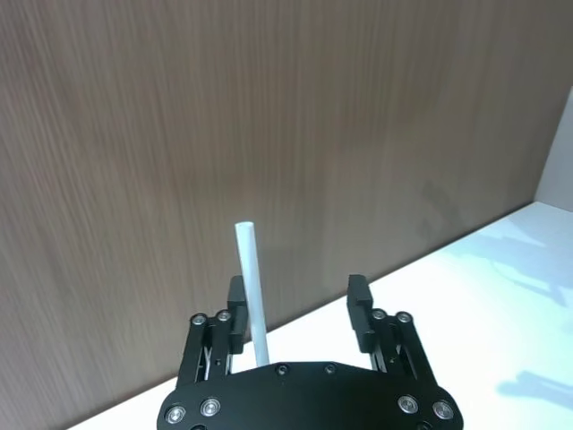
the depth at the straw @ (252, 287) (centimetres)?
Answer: Approximately 15.8 centimetres.
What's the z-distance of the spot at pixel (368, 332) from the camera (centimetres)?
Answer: Approximately 16.0 centimetres.
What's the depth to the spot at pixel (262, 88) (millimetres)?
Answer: Approximately 272 millimetres.
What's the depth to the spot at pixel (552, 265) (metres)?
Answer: Approximately 0.500 metres.
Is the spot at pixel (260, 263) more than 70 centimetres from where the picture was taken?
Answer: Nope.
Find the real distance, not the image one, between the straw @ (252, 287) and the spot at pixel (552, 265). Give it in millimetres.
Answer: Approximately 526 millimetres.
